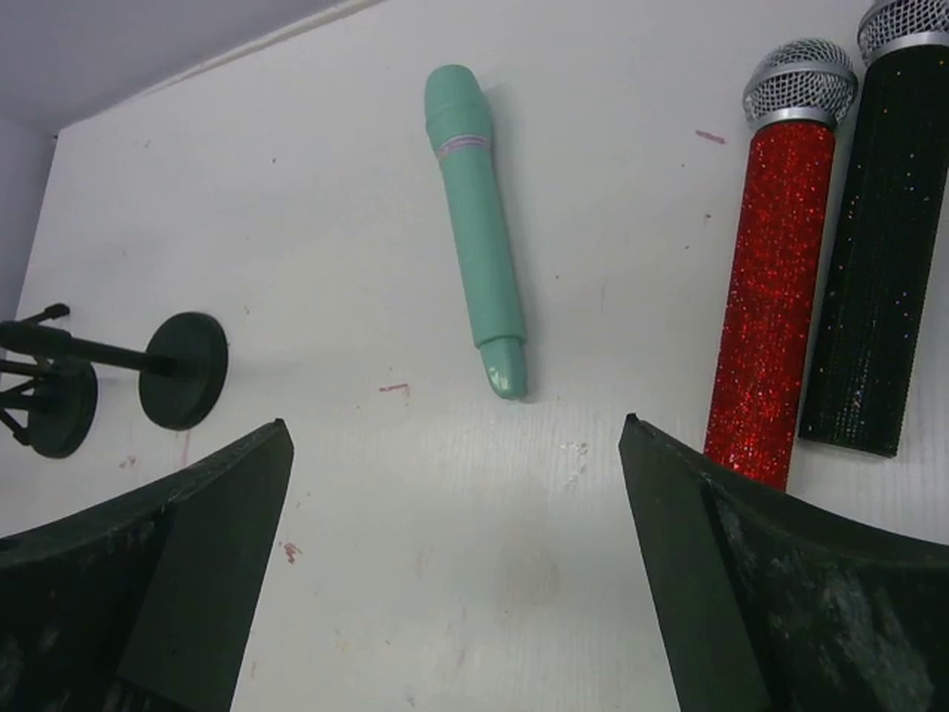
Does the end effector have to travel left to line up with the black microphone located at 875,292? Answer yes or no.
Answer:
no
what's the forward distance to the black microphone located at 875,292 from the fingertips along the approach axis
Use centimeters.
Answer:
10.2 centimeters
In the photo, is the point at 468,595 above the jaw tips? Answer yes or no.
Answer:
no
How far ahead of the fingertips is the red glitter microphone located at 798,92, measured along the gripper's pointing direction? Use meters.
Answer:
0.194 meters
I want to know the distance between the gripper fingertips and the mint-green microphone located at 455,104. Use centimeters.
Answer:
30.5 centimeters
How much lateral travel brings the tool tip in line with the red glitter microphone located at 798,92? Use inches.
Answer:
right by 6.4 inches
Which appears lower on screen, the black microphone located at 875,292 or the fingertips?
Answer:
the fingertips
